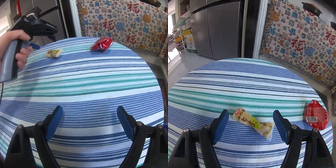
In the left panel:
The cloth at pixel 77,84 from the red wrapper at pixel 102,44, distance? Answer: 15 centimeters
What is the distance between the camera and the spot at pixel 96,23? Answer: 65 centimeters
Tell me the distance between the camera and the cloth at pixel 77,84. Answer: 19 centimeters
